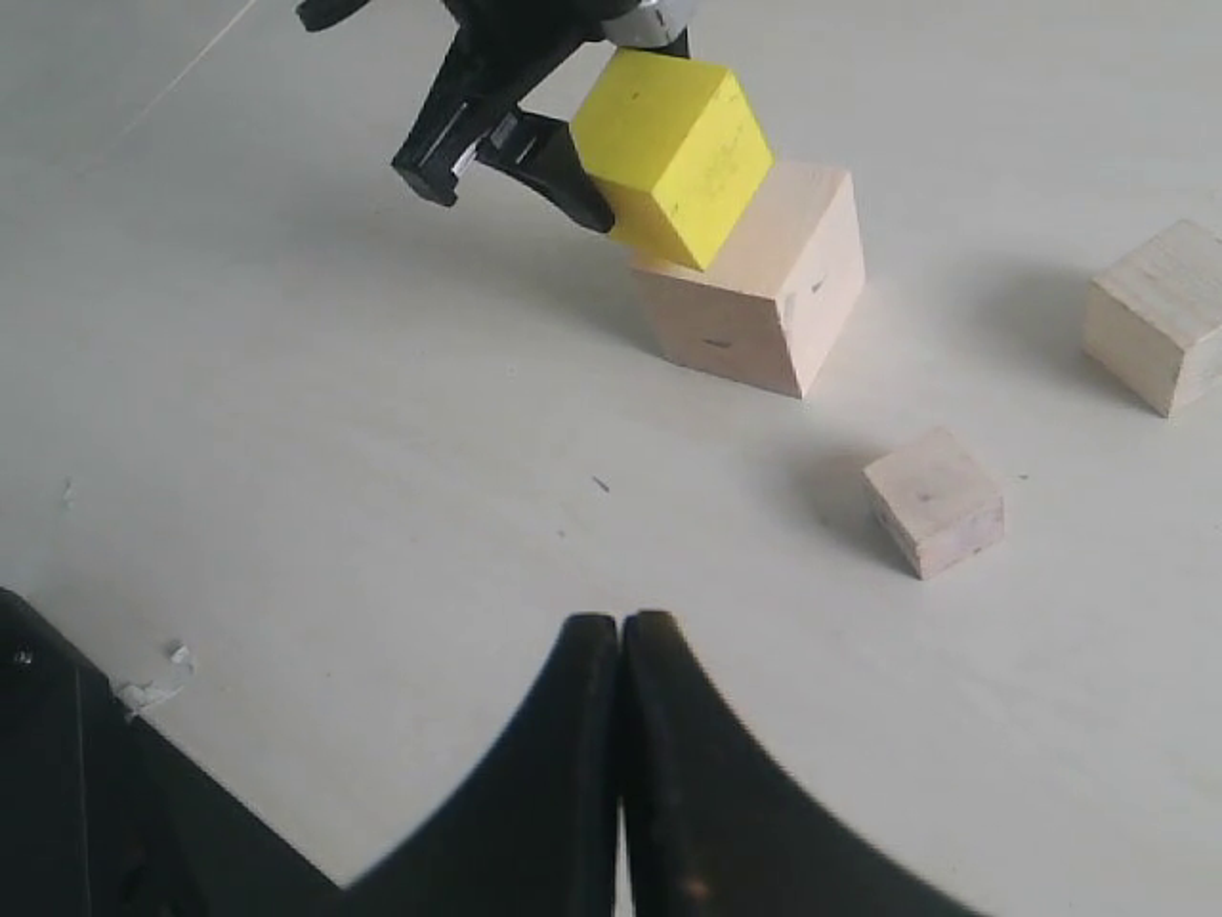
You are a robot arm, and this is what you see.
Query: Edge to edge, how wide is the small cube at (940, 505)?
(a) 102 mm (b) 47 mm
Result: b
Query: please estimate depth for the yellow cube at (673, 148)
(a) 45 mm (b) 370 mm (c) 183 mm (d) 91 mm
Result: b
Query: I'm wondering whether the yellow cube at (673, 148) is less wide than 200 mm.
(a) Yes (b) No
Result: a
